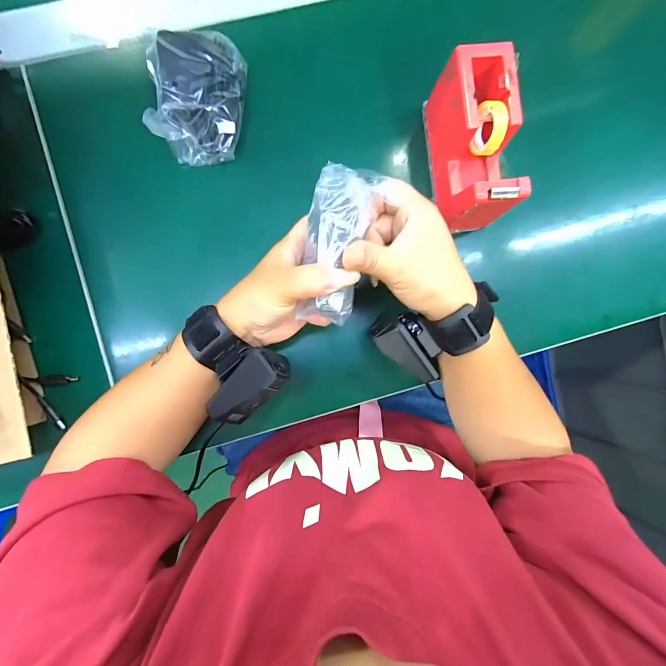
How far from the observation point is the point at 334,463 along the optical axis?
11.38 inches

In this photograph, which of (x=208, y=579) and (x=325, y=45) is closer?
(x=208, y=579)

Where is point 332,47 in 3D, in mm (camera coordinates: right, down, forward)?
(-1, -283, 333)

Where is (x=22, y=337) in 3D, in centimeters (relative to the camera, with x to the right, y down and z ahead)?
(-28.5, 0.4, 30.8)

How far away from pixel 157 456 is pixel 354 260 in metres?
0.22

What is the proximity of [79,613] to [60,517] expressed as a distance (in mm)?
72

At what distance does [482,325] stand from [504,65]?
213mm

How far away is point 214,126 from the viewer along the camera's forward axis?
297 millimetres

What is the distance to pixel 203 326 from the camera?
0.25 meters

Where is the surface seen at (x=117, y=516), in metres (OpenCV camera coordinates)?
(-0.142, 0.120, 0.220)

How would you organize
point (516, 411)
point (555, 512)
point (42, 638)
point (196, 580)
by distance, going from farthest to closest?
point (516, 411) → point (555, 512) → point (196, 580) → point (42, 638)

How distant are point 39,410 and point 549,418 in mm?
456

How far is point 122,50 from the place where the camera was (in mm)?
335

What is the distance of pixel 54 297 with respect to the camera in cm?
31.3

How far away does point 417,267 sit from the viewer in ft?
0.75

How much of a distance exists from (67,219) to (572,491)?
1.579 feet

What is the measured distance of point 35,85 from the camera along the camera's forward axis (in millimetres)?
316

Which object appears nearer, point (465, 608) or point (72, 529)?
point (465, 608)

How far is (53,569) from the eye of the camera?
0.18m

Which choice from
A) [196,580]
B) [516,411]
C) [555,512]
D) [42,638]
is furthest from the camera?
[516,411]

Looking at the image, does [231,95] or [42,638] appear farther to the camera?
[231,95]

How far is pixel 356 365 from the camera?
1.114ft

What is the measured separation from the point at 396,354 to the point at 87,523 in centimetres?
24.2
